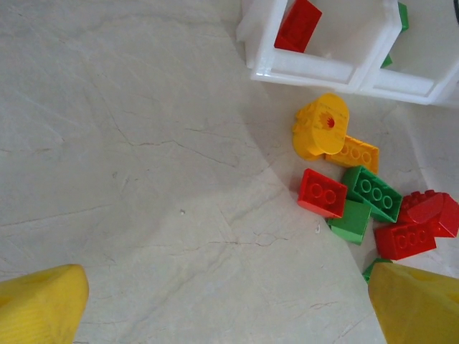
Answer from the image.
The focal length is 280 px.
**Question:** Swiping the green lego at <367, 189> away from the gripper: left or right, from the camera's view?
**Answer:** right

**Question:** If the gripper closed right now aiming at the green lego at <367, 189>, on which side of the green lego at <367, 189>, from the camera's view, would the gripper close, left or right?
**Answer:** left

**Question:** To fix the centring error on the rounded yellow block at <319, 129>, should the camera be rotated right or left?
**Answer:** right

